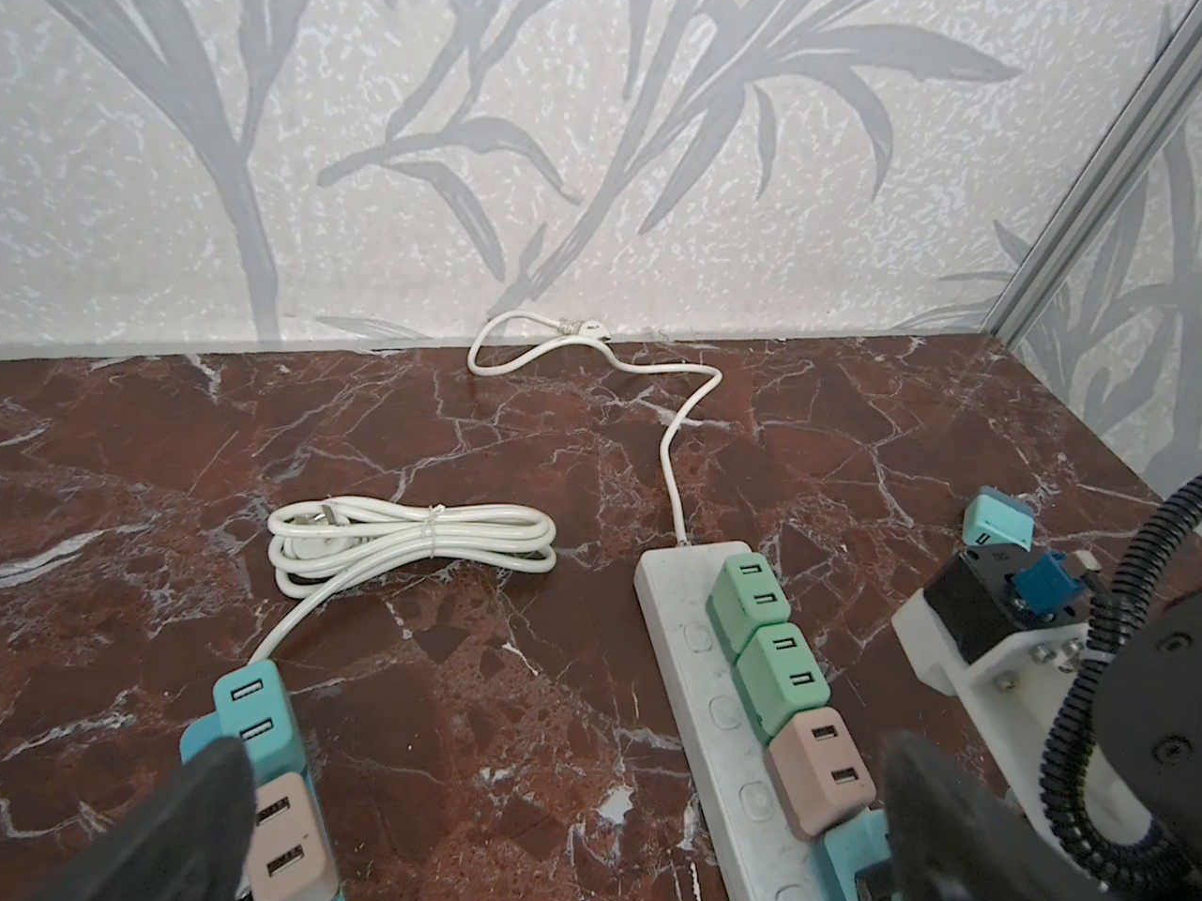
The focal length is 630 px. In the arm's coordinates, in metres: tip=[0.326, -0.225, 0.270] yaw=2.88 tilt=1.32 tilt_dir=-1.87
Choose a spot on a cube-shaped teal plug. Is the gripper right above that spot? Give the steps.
Cube-shaped teal plug: pixel (750, 602)
Spot straight below the gripper: below the picture
Offset right in the picture ≈ 0.133 m
Offset up in the picture ≈ 0.158 m
Picture right, in the arm's axes = (cos(yaw), sin(yaw)) = (cos(2.88), sin(2.88)) = (-0.966, 0.259)
Picture up, in the arm's axes = (-sin(yaw), cos(yaw)) = (-0.259, -0.966)
Move = offset right × picture right + offset up × picture up = 0.133 × (-0.966, 0.259) + 0.158 × (-0.259, -0.966) = (-0.169, -0.118) m
Goal = tip + move = (0.326, -0.225) + (-0.169, -0.118) = (0.157, -0.343) m
Length of the move = √((-0.169)² + (-0.118)²) = 0.206 m
Lined up (within 0.02 m)? 0.206 ≥ 0.02, so no
